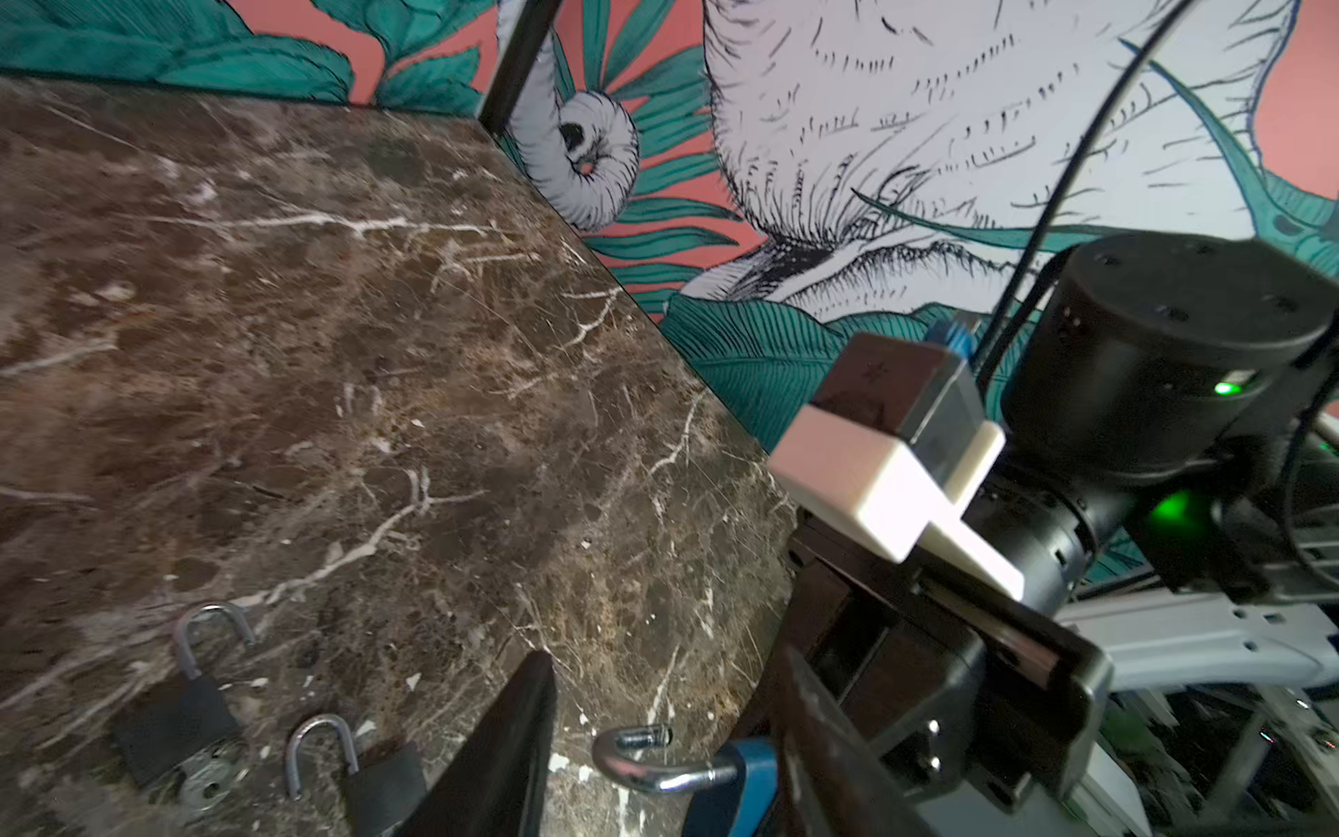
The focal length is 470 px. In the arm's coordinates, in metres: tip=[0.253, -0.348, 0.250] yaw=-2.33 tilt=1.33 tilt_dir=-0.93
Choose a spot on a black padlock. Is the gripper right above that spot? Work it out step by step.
Black padlock: at (383, 789)
Going straight down, the gripper lands at: (367, 829)
Offset right in the picture ≈ 0.000 m
Offset up in the picture ≈ 0.013 m
Picture right, in the arm's axes = (cos(yaw), sin(yaw)) = (cos(-2.33), sin(-2.33)) = (-0.688, -0.725)
Picture up, in the arm's axes = (-sin(yaw), cos(yaw)) = (0.725, -0.688)
Move = offset right · picture right + offset up · picture up = 0.000 · (-0.688, -0.725) + 0.013 · (0.725, -0.688) = (0.009, -0.009) m
Goal = tip + move = (0.253, -0.348) + (0.009, -0.009) = (0.262, -0.357) m
Distance to move = √(0.009² + (-0.009)²) = 0.013 m
Lined up (within 0.02 m)? 0.013 < 0.02, so yes
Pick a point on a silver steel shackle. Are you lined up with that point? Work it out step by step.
Silver steel shackle: at (644, 777)
Going straight down, the gripper lands at: (367, 829)
Offset right in the picture ≈ 0.025 m
Offset up in the picture ≈ -0.008 m, after correcting for the viewing angle (in raw pixels, the point is above the landing spot)
Picture right, in the arm's axes = (cos(yaw), sin(yaw)) = (cos(-2.33), sin(-2.33)) = (-0.688, -0.725)
Picture up, in the arm's axes = (-sin(yaw), cos(yaw)) = (0.725, -0.688)
Move = offset right · picture right + offset up · picture up = 0.025 · (-0.688, -0.725) + (-0.008) · (0.725, -0.688) = (-0.023, -0.013) m
Goal = tip + move = (0.253, -0.348) + (-0.023, -0.013) = (0.230, -0.361) m
Distance to move = √((-0.023)² + (-0.013)²) = 0.026 m
Lined up (within 0.02 m)? 0.026 ≥ 0.02, so no
